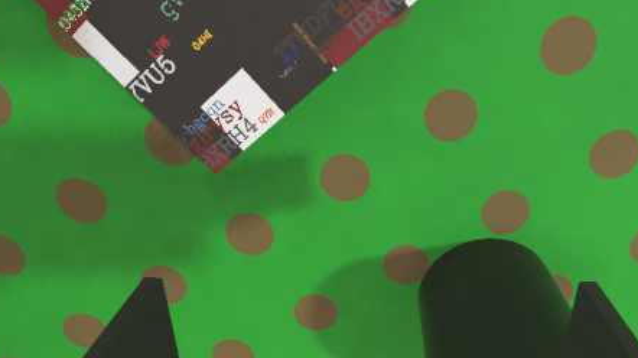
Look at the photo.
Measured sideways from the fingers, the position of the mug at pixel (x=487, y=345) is 3.8 cm to the right.
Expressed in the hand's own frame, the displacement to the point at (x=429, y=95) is 2.2 cm to the right, 2.3 cm up and 11.3 cm forward.
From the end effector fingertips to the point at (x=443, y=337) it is 8.8 cm.
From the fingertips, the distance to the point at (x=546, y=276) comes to 12.6 cm.
